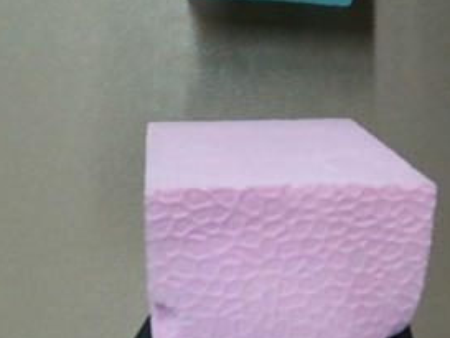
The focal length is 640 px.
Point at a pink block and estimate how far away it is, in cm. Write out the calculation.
Location: (290, 228)
Edges: (148, 291), (422, 286)
Span in pixels = sqrt((422 - 148)^2 + (291 - 286)^2) = 274 px
True span: about 5.7 cm
Distance = focal length * true span / span in pixels = 640 * 5.7 / 274 = 13.3 cm
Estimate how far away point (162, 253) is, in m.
0.122
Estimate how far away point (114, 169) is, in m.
0.215
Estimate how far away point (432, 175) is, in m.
0.222
